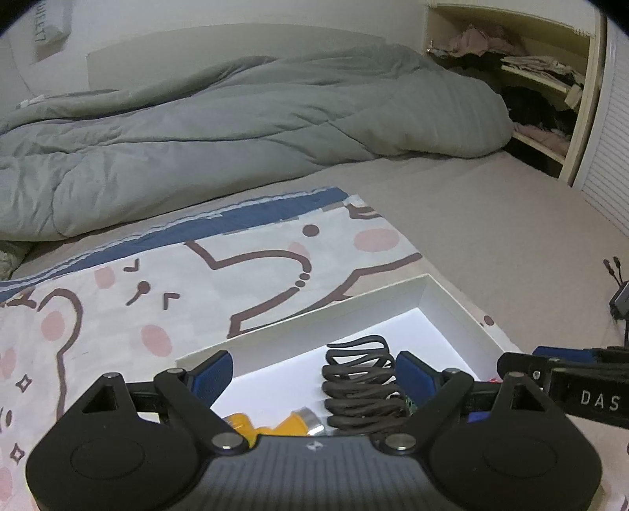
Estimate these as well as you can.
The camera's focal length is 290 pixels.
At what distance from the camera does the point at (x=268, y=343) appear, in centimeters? 25.7 centimeters
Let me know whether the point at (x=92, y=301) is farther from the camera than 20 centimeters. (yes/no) yes
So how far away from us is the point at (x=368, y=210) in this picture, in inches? 17.4 inches
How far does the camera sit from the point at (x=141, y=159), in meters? 0.450 meters
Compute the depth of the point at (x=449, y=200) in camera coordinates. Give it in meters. 0.551 meters
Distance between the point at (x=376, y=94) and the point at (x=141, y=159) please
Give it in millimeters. 595 millimeters
